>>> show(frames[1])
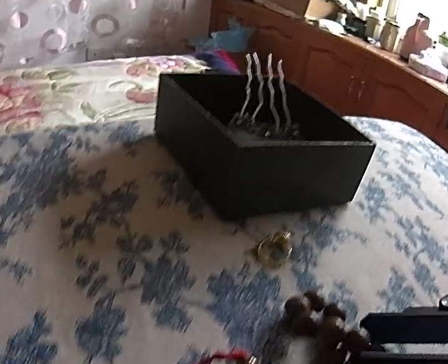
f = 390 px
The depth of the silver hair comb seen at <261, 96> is 35.0 cm.
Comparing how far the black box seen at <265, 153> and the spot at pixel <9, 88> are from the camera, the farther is the spot at pixel <9, 88>.
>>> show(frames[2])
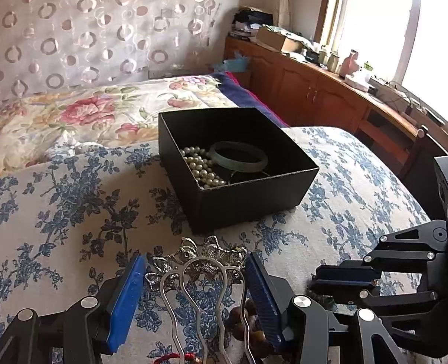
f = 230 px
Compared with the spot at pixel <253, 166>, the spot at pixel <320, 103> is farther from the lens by 110.6 cm.
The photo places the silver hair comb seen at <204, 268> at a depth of 11.9 cm.
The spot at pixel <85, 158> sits 23.9 cm from the camera.
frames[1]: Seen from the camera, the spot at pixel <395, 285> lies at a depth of 24.1 cm.
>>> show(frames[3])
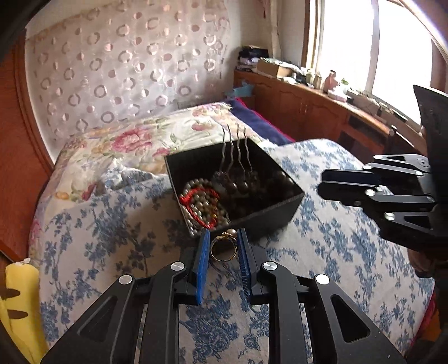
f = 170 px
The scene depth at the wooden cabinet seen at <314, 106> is 113.6 cm.
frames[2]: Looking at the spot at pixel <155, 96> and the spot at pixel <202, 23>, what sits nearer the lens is the spot at pixel <155, 96>.
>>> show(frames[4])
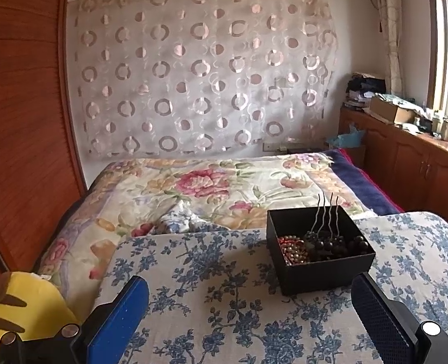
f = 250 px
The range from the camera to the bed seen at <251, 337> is 24.6 cm.
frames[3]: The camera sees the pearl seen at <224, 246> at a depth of 17.5 cm.
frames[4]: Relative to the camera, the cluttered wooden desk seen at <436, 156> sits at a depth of 110.3 cm.
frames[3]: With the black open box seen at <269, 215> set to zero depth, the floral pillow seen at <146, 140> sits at 73.6 cm.
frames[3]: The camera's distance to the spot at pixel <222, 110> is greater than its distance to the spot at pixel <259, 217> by 105.3 cm.
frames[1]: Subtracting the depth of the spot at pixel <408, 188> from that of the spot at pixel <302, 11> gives 137.0 cm.
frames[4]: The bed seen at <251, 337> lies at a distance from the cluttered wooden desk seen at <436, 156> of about 153.0 cm.
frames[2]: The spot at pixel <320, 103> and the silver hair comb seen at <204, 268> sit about 150.9 cm from each other.
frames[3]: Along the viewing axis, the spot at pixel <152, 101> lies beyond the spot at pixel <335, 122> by 59.6 cm.
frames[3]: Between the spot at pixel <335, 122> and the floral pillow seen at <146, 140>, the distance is 131.5 cm.
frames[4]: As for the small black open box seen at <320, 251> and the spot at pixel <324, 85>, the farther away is the spot at pixel <324, 85>.
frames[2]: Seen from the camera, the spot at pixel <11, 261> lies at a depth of 12.7 cm.
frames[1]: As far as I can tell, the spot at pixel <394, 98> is 141.7 cm from the camera.
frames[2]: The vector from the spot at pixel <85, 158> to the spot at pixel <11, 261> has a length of 15.2 cm.
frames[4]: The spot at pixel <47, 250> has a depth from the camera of 72.7 cm.
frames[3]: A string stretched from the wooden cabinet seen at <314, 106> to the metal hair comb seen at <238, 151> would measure 129.8 cm.
